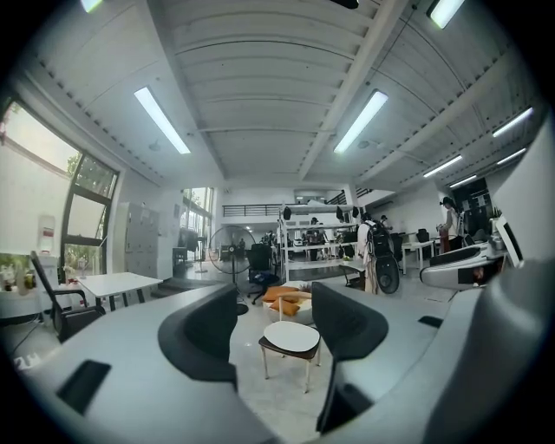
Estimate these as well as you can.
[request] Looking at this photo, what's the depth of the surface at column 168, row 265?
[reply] 276.0 cm
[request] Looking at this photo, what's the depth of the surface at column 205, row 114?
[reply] 154.5 cm
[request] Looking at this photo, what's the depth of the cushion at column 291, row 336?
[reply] 80.4 cm
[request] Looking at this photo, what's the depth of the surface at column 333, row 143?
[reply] 236.7 cm
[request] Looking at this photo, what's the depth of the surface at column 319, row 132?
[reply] 203.2 cm
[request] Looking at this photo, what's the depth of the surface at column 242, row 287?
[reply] 289.0 cm
